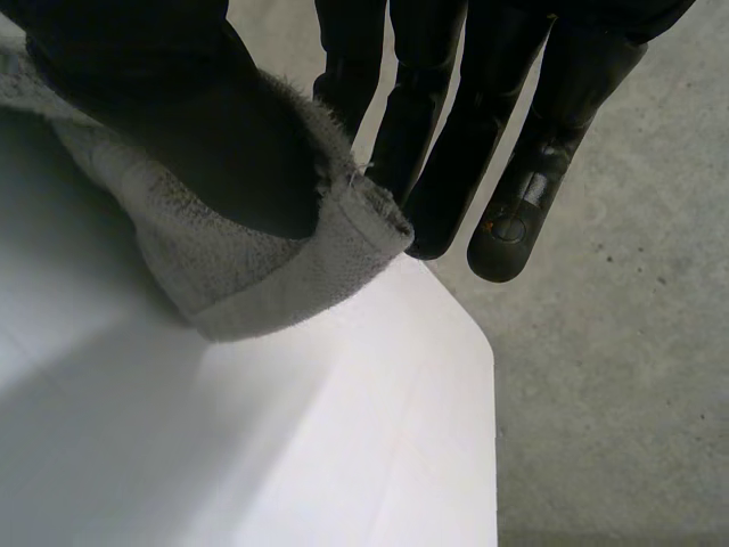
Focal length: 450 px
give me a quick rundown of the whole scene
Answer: A black robotic hand reaches in from the top, with a grey, fuzzy-edged cloth around its thumb area. Below it is a smooth white surface with an angled corner and some soft shadows. A speckled grey floor shows to the right.
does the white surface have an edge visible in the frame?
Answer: Yes, its edge and an angled corner are visible.
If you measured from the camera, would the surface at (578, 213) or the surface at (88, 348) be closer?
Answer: The surface at (88, 348).
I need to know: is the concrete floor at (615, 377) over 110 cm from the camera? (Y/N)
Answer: N.
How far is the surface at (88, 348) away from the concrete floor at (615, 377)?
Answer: ~70.5 cm.
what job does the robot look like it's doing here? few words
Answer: Handling or wiping with a cloth
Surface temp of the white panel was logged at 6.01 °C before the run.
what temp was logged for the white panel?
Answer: The white panel was logged at 6.01 °C.
